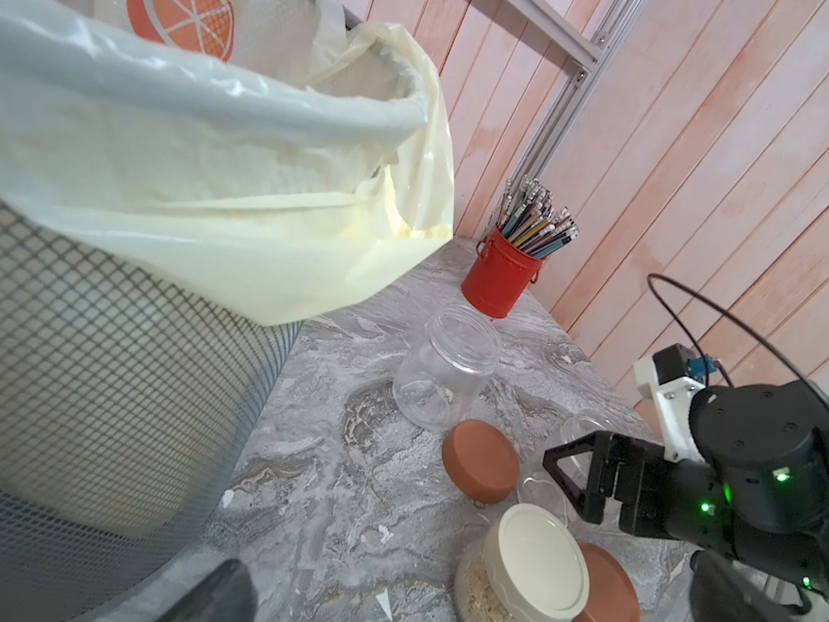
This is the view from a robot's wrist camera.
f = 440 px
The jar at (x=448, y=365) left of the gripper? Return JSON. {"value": true}
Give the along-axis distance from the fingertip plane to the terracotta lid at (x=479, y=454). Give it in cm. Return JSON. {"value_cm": 27.0}
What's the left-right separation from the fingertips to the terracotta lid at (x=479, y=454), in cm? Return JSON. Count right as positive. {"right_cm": 0.5}
